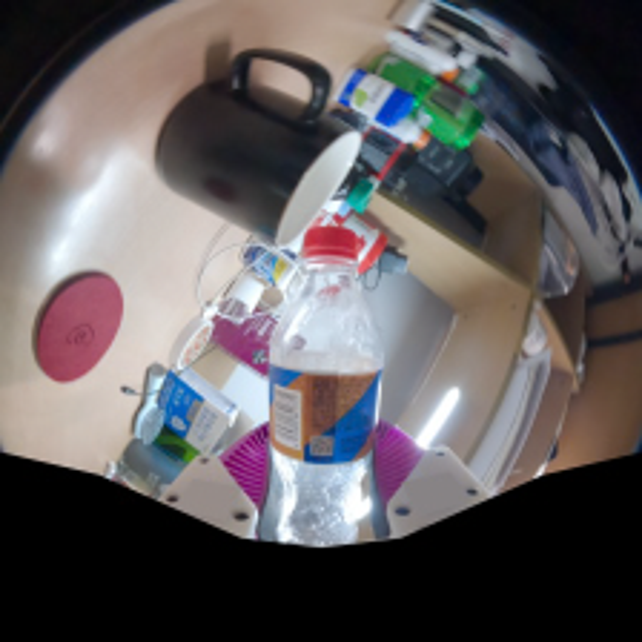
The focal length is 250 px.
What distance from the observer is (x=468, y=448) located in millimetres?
306

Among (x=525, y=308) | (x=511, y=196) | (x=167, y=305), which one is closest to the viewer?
(x=167, y=305)

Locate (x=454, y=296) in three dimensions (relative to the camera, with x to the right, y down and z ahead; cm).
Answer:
(32.9, -5.7, 56.3)

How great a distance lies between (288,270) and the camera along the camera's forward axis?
36.4 centimetres

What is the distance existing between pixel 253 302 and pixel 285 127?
0.361m

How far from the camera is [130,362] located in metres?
0.220

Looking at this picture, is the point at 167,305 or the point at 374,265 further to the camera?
the point at 374,265

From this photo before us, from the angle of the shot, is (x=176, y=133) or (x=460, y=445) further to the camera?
(x=460, y=445)

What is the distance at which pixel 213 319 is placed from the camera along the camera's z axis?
436 mm

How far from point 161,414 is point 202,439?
0.280 ft

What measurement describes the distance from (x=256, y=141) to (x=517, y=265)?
23.76 inches

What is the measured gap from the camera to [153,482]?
0.932 ft

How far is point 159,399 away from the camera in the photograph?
0.345 meters

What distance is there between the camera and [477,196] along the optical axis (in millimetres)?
623

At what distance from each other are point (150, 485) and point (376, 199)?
2.298ft

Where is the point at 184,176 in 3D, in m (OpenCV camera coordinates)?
(-0.080, -0.084, 0.111)

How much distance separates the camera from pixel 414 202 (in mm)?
748
